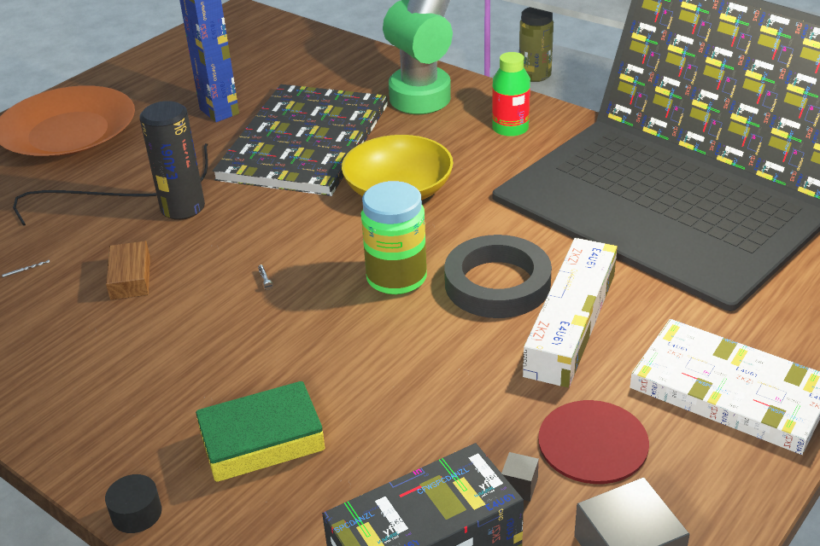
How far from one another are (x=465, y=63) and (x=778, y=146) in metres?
1.79

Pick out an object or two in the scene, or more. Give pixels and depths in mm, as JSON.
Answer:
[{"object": "bolt", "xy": [266, 281], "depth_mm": 1154}, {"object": "bowl", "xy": [398, 164], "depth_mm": 1332}]

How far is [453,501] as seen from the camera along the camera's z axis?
820 mm

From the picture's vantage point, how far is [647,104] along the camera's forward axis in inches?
52.60

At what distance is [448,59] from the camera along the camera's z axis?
9.761 ft

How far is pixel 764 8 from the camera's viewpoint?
122.3 centimetres

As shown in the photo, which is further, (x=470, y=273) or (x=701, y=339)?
(x=470, y=273)

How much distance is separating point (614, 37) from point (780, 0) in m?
0.56

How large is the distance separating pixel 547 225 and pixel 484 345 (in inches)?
8.44

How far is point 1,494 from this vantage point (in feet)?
5.92

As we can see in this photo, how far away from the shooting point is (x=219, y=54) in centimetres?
139.8

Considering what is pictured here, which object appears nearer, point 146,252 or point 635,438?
point 635,438

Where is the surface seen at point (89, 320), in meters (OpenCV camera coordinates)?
(-0.338, 0.050, 1.132)

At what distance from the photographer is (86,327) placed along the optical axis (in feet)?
3.69

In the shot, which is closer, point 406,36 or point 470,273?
point 470,273

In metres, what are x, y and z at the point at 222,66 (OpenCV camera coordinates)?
(-0.246, -0.271, 1.410)

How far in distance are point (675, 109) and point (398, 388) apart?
53.6cm

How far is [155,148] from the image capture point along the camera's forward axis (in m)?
1.21
